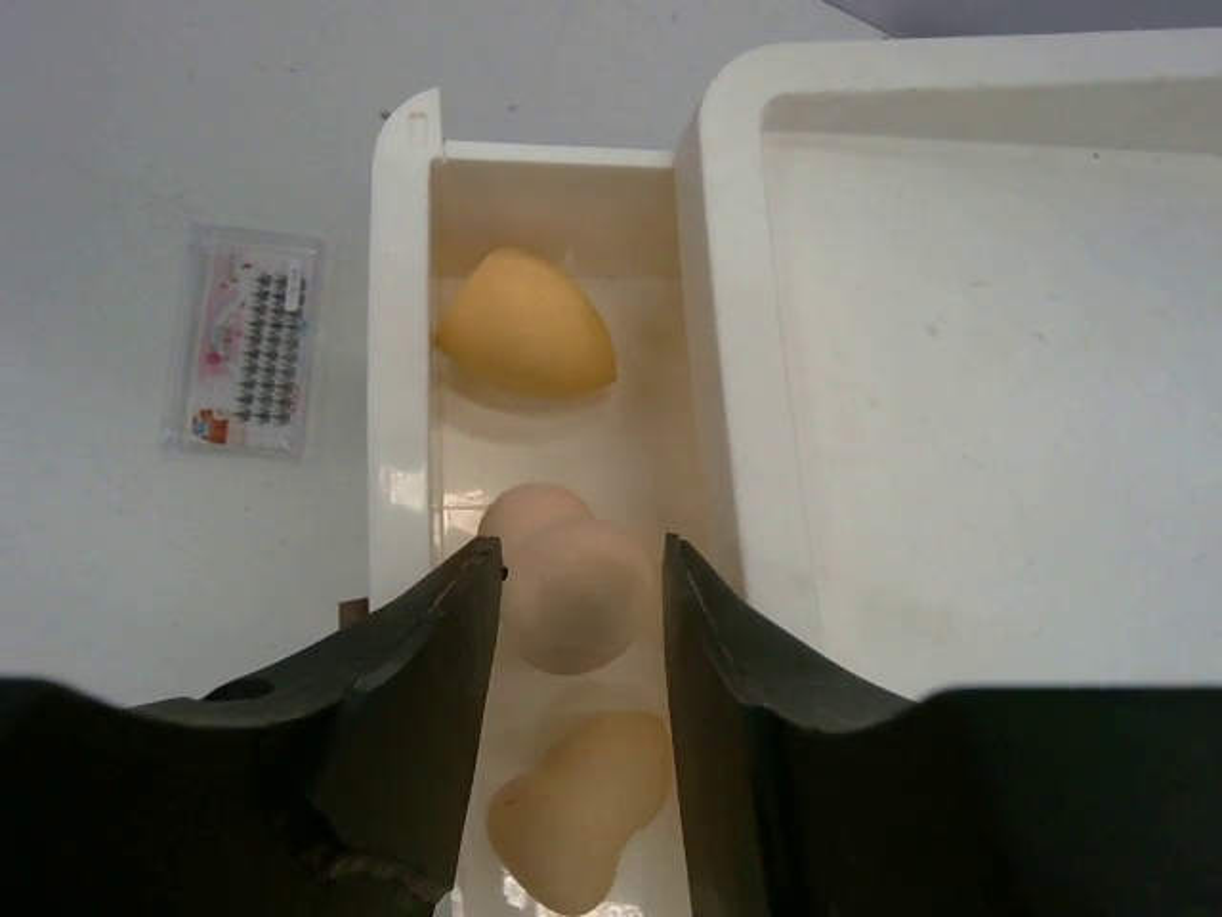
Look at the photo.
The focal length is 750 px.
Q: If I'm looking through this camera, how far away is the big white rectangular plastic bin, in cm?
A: Around 18.7 cm.
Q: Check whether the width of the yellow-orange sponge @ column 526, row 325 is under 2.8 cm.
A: Nope.
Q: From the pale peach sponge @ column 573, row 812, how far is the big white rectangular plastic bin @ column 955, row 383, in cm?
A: Around 14.7 cm.
